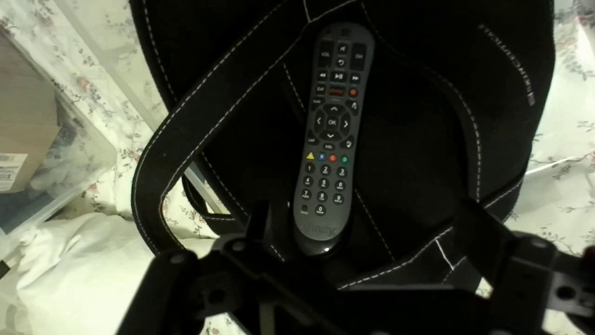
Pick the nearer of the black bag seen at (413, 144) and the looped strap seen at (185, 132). That would be the looped strap.
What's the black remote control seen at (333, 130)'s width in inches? 1.6 inches
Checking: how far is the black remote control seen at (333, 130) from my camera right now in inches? Maybe 10.7 inches.
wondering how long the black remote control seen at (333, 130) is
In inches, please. It comes to about 7.3 inches.
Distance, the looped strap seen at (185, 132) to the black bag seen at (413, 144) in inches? Roughly 7.1 inches in a straight line.
